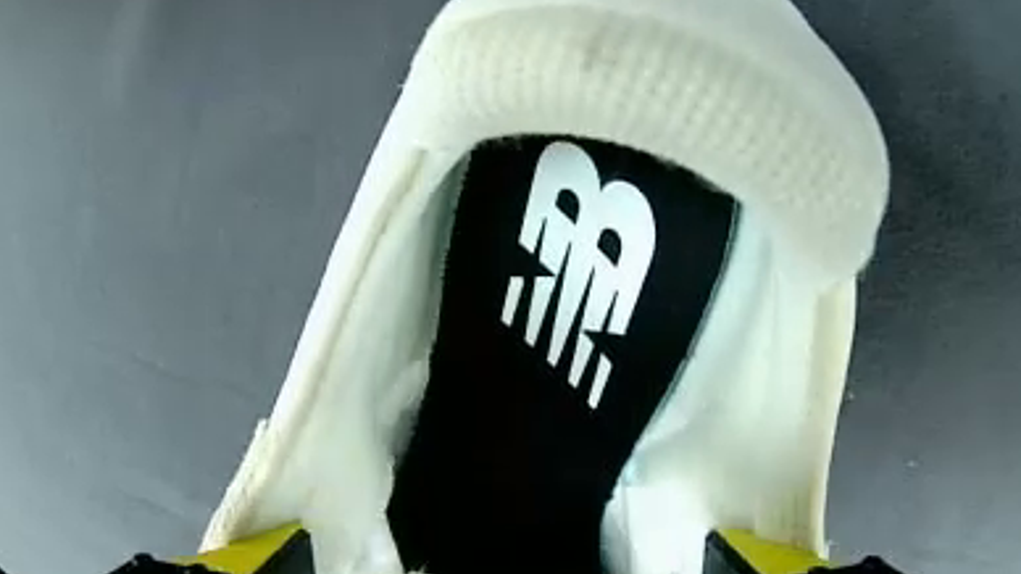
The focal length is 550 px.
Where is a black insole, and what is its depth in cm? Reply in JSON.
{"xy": [585, 246], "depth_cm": 12.0}
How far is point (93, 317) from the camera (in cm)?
20.3
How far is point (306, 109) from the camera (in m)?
0.15
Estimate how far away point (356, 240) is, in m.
0.09
